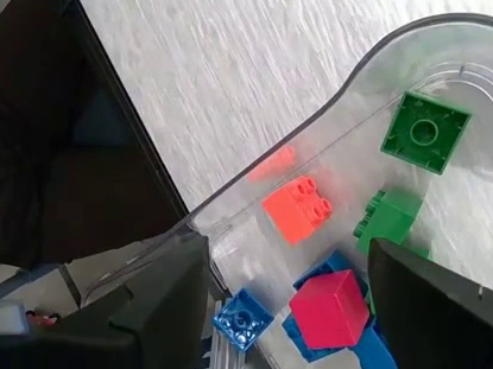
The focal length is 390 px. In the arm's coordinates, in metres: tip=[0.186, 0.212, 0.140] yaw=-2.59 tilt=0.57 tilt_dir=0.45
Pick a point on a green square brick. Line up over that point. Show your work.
Green square brick: pixel (424, 128)
Going straight down, the gripper lands at: (406, 160)
Offset right in the image ≈ 0.011 m
Offset up in the image ≈ 0.021 m
Image right, in the arm's axes = (cos(yaw), sin(yaw)) = (cos(-2.59), sin(-2.59)) = (-0.852, -0.524)
Image up, in the arm's axes = (-sin(yaw), cos(yaw)) = (0.524, -0.852)
Move = offset right · image right + offset up · image up = 0.011 · (-0.852, -0.524) + 0.021 · (0.524, -0.852) = (0.002, -0.024) m
Target = tip + move = (0.186, 0.212) + (0.002, -0.024) = (0.188, 0.188) m
Distance to move = √(0.002² + (-0.024)²) = 0.024 m
Lined up before moving (within 0.02 m)? 0.024 ≥ 0.02, so no
